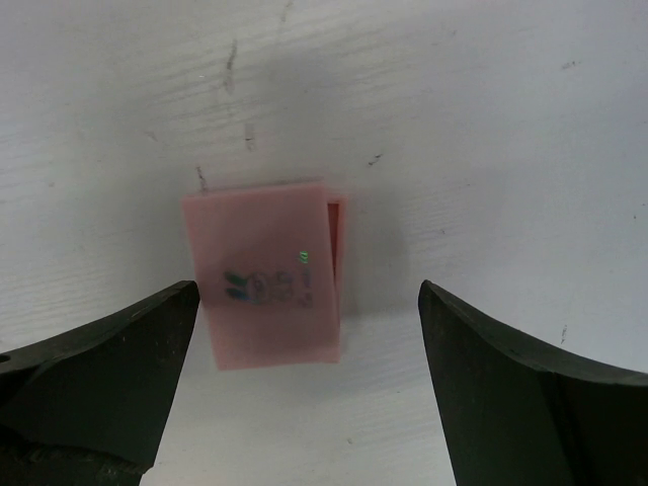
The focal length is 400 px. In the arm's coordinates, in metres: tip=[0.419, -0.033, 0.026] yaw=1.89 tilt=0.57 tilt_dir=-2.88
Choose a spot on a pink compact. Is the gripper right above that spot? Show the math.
Pink compact: pixel (266, 243)
Spot straight below the gripper: (307, 290)
Offset right in the image ≈ -0.015 m
Offset up in the image ≈ 0.019 m
Image right, in the arm's axes = (cos(yaw), sin(yaw)) = (cos(1.89), sin(1.89)) = (-0.314, 0.949)
Image up, in the arm's axes = (-sin(yaw), cos(yaw)) = (-0.949, -0.314)
Move = offset right · image right + offset up · image up = -0.015 · (-0.314, 0.949) + 0.019 · (-0.949, -0.314) = (-0.013, -0.020) m
Target = tip + move = (0.419, -0.033) + (-0.013, -0.020) = (0.406, -0.053) m
Length of the move = √((-0.013)² + (-0.020)²) = 0.024 m
Lined up (within 0.02 m)? 0.024 ≥ 0.02, so no
